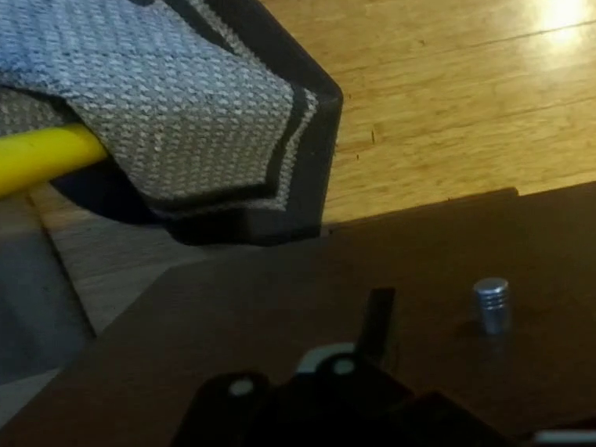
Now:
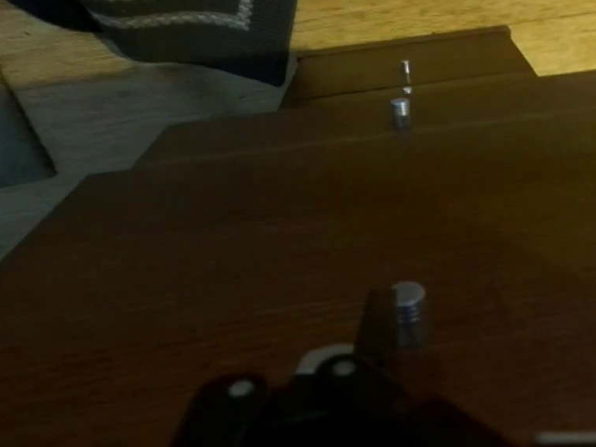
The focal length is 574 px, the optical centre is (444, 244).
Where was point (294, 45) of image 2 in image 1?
[325, 219]
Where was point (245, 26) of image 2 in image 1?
[282, 207]
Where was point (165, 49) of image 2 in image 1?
[212, 233]
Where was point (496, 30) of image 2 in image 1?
[504, 192]
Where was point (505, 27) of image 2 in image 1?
[512, 189]
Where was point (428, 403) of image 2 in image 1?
on the gripper
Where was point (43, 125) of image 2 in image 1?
[94, 309]
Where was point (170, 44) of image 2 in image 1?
[216, 228]
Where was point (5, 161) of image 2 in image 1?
[55, 345]
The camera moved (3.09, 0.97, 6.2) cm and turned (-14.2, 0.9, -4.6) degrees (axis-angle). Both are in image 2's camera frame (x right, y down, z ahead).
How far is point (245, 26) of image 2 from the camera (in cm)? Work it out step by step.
Match in image 1: (282, 207)
Lens distortion: small
With the camera's turn undone = (282, 207) rotated by (14.2, -0.9, 4.6) degrees = (273, 44)
Parallax in x = 273 - 245 = 28 px
Pixels from centre = 273 - 444 = -171 px
Depth = (focal length × move right - pixels from centre × move ahead) / parallax = (574 × 3.09 - (-171) × 6.2) / 28 = (1773.66 - (-1060.2)) / 28 = 2833.86 / 28 = 101.2 cm
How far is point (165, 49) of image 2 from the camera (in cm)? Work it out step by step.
Match in image 1: (212, 233)
Lens distortion: small
With the camera's turn undone = (212, 233) rotated by (14.2, -0.9, 4.6) degrees = (199, 66)
Parallax in x = 199 - 165 = 34 px
Pixels from centre = 199 - 444 = -245 px
Depth = (focal length × move right - pixels from centre × move ahead) / parallax = (574 × 3.09 - (-245) × 6.2) / 34 = (1773.66 - (-1519)) / 34 = 3292.66 / 34 = 96.8 cm
